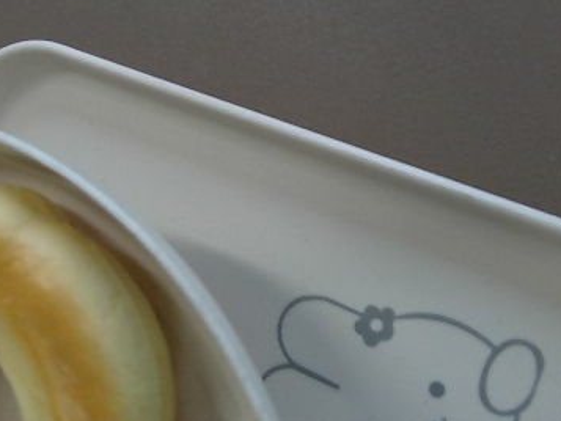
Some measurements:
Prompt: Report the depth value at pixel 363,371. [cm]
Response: 18.4 cm

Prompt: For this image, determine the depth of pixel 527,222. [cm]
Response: 16.7 cm

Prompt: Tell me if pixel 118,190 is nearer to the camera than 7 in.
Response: nope

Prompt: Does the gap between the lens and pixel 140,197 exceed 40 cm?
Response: nope

